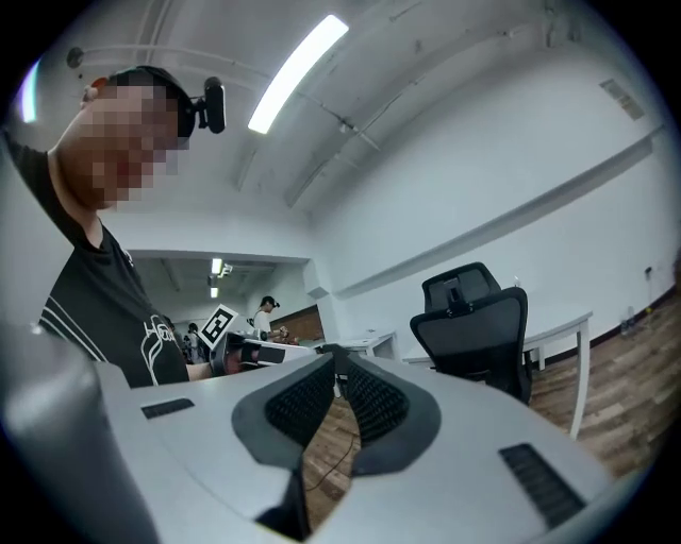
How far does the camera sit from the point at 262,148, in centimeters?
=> It's roughly 154.7 centimeters from the lens.
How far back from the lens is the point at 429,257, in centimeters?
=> 155.3 centimeters or so.
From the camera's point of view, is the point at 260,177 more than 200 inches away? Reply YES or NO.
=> NO.
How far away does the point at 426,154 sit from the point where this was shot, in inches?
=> Maybe 55.2 inches.
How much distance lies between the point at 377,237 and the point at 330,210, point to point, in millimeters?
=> roughly 989 millimeters
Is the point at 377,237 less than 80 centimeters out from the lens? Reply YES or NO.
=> NO.
